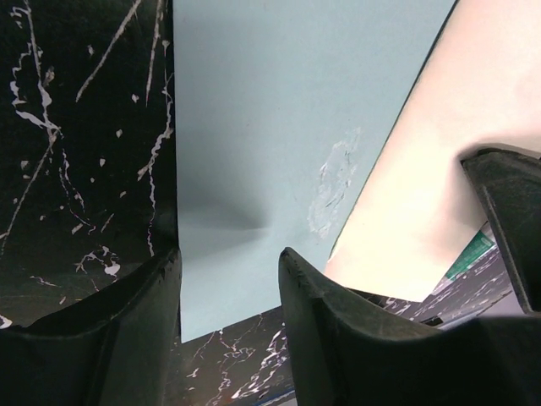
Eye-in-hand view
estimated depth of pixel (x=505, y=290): 69.9 centimetres
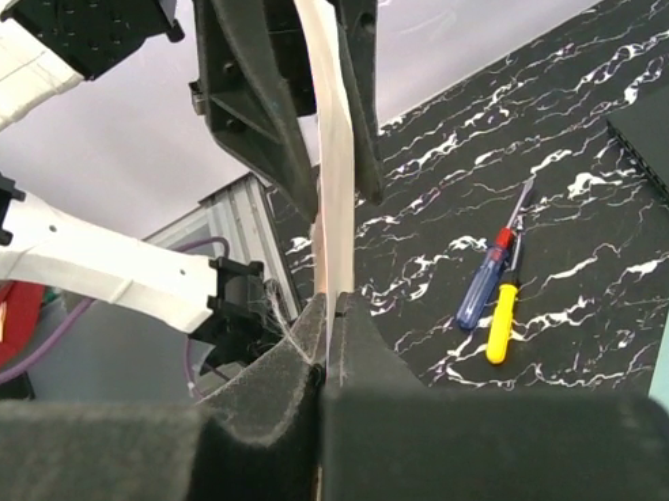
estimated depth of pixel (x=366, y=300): 69.0 centimetres
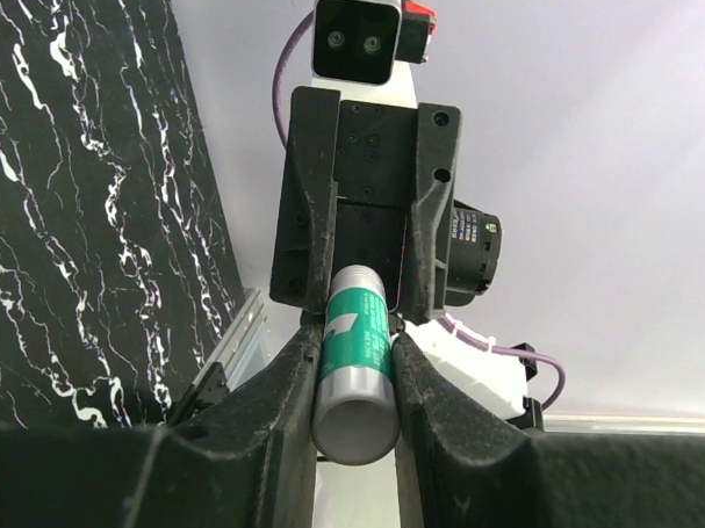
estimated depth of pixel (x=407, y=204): 24.3 centimetres
